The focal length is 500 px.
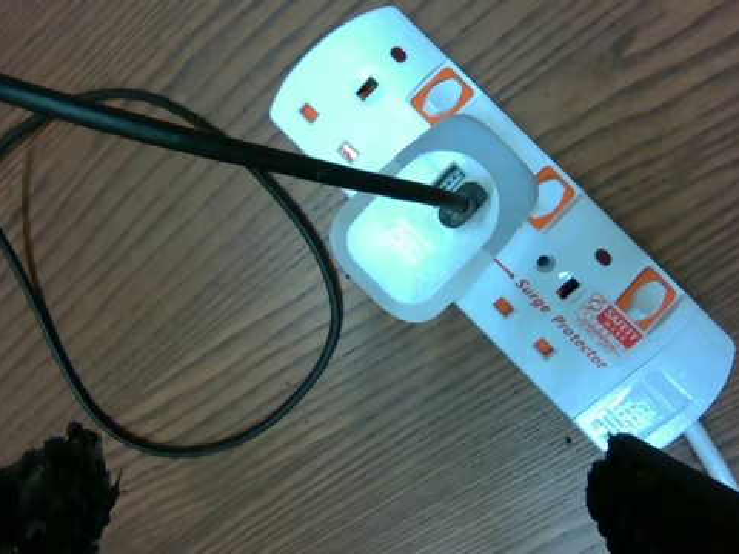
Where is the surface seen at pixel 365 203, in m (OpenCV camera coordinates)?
(-0.001, -0.025, 0.171)

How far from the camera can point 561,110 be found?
209 millimetres

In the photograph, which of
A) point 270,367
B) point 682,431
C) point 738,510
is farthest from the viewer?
point 270,367

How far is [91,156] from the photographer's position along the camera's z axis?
0.249m

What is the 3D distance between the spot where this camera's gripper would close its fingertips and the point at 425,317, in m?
0.088

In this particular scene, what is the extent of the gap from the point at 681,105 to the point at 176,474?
29.8 cm

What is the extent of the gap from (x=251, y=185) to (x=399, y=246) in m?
0.101

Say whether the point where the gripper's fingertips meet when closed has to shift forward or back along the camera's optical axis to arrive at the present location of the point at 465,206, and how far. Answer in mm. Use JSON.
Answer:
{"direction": "forward", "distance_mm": 55}

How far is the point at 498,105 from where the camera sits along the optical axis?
0.697 ft

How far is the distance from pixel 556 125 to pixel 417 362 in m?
0.121

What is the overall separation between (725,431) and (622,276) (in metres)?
0.093

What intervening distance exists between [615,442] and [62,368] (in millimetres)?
276

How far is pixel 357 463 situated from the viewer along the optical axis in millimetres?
250

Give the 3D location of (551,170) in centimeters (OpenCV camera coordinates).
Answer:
(7.1, -4.1, 19.4)

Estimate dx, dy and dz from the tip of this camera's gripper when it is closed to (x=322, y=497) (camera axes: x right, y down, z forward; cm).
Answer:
(-2.3, 7.9, 16.1)

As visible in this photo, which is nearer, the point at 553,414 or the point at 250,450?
the point at 553,414

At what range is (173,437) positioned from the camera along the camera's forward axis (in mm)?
266

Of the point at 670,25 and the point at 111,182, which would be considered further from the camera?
the point at 111,182

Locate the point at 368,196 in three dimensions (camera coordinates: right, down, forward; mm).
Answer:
(0, -28, 173)

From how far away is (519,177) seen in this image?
16.1 centimetres

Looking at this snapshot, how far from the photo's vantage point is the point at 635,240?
0.694 feet

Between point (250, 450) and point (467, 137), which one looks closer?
point (467, 137)

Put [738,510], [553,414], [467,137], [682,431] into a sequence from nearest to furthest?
[738,510], [467,137], [682,431], [553,414]

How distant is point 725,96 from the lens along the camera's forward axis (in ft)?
0.649

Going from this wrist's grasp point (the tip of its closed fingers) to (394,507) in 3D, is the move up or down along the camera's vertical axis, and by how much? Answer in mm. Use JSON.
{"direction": "down", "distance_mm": 81}

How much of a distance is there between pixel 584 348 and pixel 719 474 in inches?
3.21

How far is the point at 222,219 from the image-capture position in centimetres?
24.2
